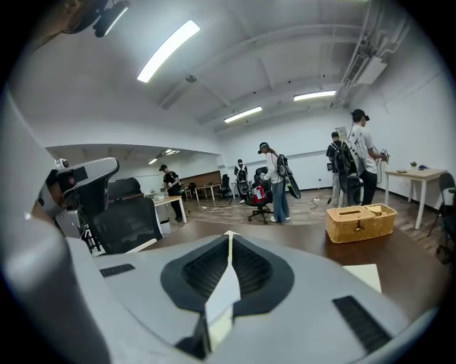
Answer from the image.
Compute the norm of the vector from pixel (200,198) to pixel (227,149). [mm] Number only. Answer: 3047
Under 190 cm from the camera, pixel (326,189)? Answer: No.
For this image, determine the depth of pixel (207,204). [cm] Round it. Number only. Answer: 447
